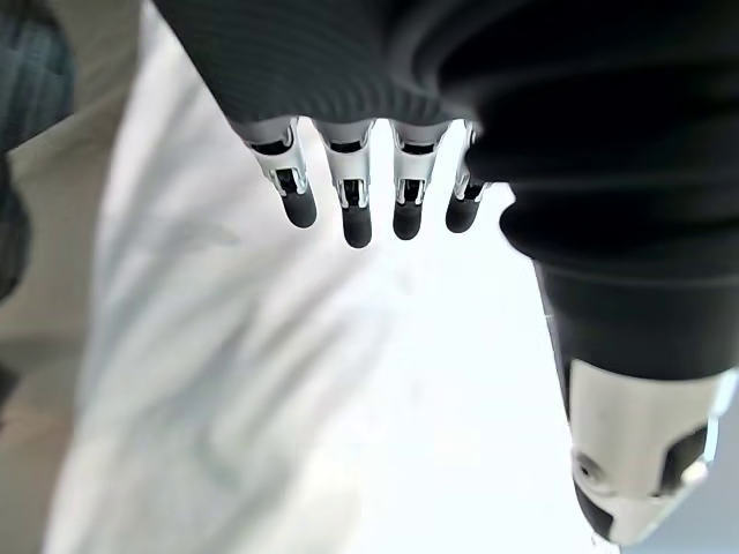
The camera is separated from pixel 276,402 by 24 centimeters.
As the crow flies, pixel 473,155 to pixel 359,395 is 21 centimeters.
From the viewpoint of this photo, pixel 359,395 is 25 centimeters away.
